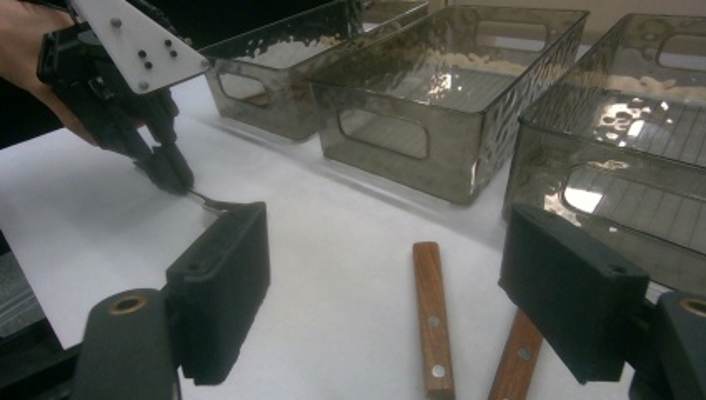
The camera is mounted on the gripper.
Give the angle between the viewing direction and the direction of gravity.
51 degrees.
